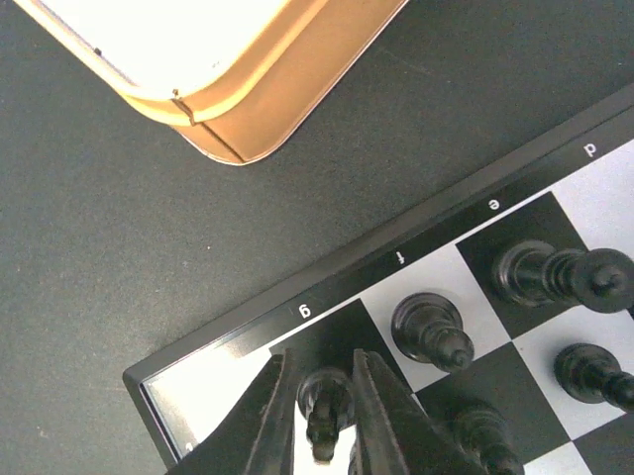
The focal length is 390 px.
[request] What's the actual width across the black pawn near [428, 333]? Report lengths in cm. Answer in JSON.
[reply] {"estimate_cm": 1.9}
